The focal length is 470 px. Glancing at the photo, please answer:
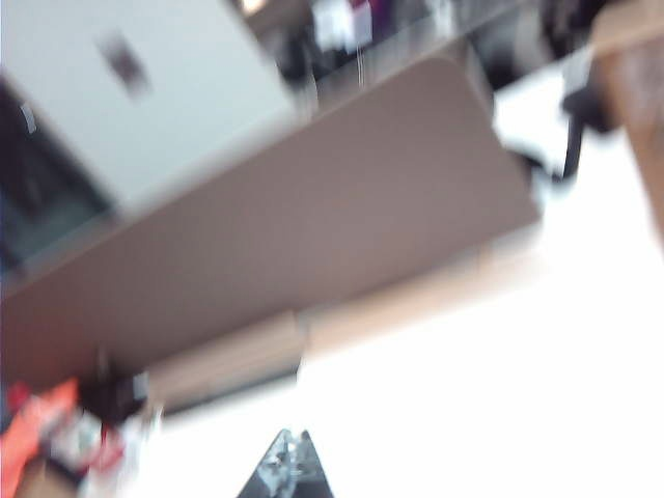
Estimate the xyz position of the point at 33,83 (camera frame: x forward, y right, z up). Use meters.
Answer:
(1.689, -1.087, 0.586)

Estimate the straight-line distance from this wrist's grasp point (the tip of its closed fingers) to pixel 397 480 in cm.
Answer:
43.5

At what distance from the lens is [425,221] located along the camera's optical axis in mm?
662

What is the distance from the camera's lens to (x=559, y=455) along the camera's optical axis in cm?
40.7

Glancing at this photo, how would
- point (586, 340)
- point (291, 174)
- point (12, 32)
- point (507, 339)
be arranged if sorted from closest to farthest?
point (586, 340) < point (507, 339) < point (291, 174) < point (12, 32)

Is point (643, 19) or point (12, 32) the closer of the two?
point (643, 19)

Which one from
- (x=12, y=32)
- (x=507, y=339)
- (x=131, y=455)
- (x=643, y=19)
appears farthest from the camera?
(x=12, y=32)

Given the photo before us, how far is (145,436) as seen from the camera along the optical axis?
828mm

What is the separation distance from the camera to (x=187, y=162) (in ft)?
6.093

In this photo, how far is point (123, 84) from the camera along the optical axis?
1.729m

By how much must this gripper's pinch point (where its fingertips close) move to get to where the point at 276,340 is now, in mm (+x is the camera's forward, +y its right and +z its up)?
(704, -95, -121)

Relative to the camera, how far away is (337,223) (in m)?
0.683

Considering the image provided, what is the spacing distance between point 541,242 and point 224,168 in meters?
0.449

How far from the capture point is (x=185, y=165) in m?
1.860

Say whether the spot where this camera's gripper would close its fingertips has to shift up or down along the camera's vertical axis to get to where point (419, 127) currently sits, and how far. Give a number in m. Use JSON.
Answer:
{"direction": "up", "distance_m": 0.186}

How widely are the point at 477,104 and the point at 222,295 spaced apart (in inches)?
19.77

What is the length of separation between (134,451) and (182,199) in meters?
0.425

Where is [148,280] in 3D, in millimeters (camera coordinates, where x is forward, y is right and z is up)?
(803, -321, -56)

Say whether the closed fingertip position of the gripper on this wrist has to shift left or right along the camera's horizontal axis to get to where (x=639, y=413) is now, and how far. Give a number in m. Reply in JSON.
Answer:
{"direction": "right", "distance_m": 0.263}

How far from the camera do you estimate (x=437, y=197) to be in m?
0.638

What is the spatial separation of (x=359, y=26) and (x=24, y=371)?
2.743 m

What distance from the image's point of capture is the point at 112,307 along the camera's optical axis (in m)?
0.854

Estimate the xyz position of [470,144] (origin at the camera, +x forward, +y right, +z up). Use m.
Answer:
(0.589, 0.165, 0.128)

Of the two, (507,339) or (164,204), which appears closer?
(507,339)

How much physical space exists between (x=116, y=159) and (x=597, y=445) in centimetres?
185.0

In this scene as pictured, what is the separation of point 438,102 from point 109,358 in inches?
31.19

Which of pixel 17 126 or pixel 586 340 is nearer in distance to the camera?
pixel 586 340
